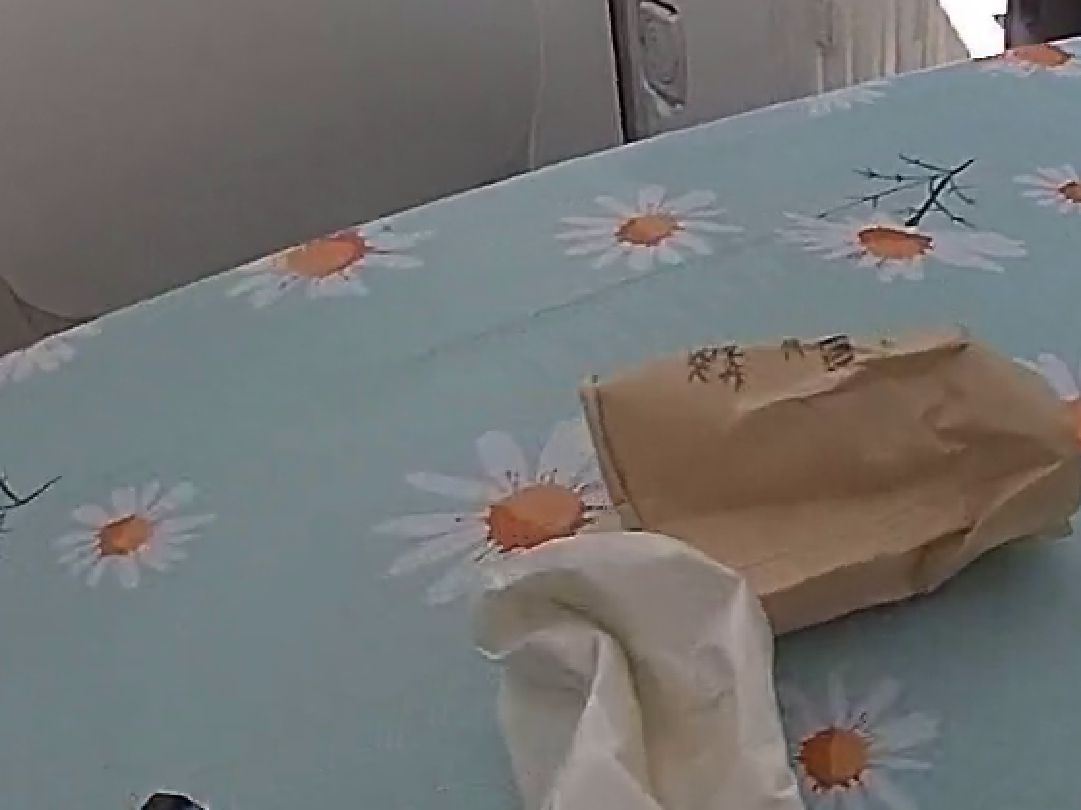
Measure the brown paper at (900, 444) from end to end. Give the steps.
True size: about 8.2 cm
Edges: (628, 522), (1058, 399)
Size in pixels = sqrt((1058 - 628)^2 + (522 - 399)^2) = 447 px
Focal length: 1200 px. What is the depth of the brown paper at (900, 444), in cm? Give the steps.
Depth = focal length * true size / size in pixels = 1200 * 8.2 / 447 = 22.0 cm
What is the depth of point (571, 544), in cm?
18.1
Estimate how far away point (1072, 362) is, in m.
0.299
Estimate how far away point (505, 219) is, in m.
0.379
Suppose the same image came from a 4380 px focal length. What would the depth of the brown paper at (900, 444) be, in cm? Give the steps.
Depth = focal length * true size / size in pixels = 4380 * 8.2 / 447 = 80.3 cm
